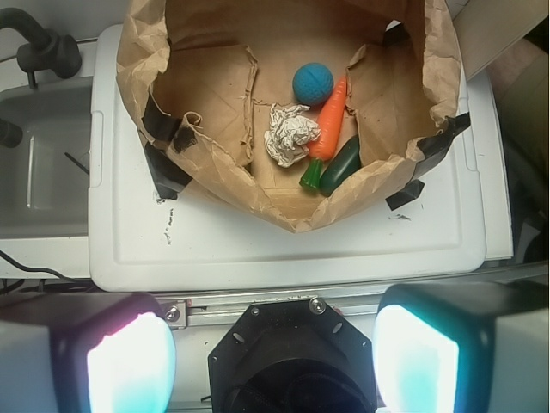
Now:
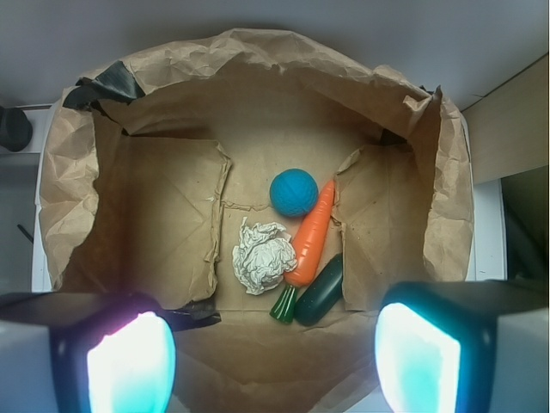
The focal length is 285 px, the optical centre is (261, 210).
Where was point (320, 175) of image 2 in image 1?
[333, 70]
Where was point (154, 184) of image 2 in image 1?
[193, 88]
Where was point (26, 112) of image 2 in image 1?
[77, 44]
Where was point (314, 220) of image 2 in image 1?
[332, 104]
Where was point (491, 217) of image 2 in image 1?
[483, 108]
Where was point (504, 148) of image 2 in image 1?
[483, 36]
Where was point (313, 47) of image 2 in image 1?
out of view
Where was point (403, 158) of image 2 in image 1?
[403, 53]
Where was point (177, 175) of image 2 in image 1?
[212, 80]
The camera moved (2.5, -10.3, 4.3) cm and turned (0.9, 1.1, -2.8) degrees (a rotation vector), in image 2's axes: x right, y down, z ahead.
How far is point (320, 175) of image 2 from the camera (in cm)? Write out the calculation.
Same point in image 1: (333, 70)
Lens distortion: small
Corrected for the turn = (333, 70) rotated by (-0.9, -1.1, 2.8) degrees = (333, 80)
Parallax in y = 80 - 175 = -95 px
Pixels from centre = 80 - 210 = -130 px
Depth = (focal length × move down - pixels from centre × move ahead) / parallax = (285 × (-10.3) - (-130) × 4.3) / (-95) = (-2935.5 - (-559)) / (-95) = -2376.5 / (-95) = 25.0 cm
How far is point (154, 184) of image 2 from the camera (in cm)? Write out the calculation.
Same point in image 1: (193, 88)
Lens distortion: small
Corrected for the turn = (193, 88) rotated by (-0.9, -1.1, 2.8) degrees = (194, 89)
Parallax in y = 89 - 184 = -95 px
Pixels from centre = 89 - 210 = -121 px
Depth = (focal length × move down - pixels from centre × move ahead) / parallax = (285 × (-10.3) - (-121) × 4.3) / (-95) = (-2935.5 - (-520.3)) / (-95) = -2415.2 / (-95) = 25.4 cm
